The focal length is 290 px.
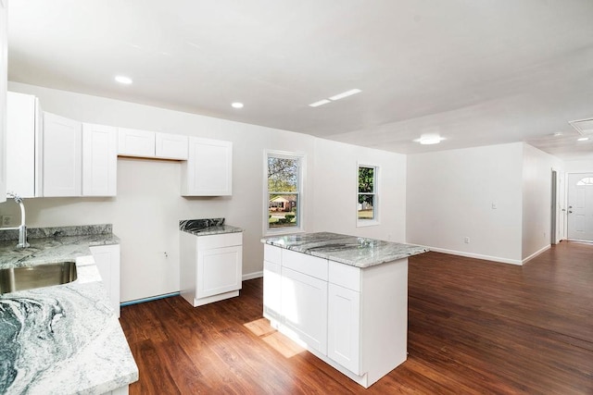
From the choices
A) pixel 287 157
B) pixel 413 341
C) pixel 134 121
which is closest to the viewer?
pixel 413 341

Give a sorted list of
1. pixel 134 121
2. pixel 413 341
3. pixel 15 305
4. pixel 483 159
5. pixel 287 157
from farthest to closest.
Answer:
pixel 483 159, pixel 287 157, pixel 134 121, pixel 413 341, pixel 15 305

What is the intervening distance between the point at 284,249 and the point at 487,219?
5.29 meters

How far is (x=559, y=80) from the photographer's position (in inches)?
104

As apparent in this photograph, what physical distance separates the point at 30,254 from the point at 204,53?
2.06m

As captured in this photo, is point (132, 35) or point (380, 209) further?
point (380, 209)

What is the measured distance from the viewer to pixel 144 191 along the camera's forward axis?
3574 mm

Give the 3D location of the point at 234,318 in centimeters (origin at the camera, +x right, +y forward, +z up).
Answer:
(-68, 316, -134)

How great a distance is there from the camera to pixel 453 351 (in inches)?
100.0

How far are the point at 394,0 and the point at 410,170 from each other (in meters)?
6.43

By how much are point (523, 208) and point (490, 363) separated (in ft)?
14.6

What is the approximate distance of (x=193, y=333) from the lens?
282 centimetres

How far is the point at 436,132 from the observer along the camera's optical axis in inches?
191

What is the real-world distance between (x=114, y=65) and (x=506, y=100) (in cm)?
396

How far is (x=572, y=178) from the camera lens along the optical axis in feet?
27.2

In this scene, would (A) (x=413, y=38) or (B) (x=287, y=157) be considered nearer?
(A) (x=413, y=38)

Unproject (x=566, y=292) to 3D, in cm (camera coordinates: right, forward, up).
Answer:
(380, 402, -134)

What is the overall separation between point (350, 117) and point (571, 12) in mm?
2441

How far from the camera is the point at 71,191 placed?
280 centimetres

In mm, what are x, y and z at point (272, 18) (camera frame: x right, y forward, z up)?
(-146, 1763, 1103)

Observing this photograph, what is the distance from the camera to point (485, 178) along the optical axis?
6.05 meters

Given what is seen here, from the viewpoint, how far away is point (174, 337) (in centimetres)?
273
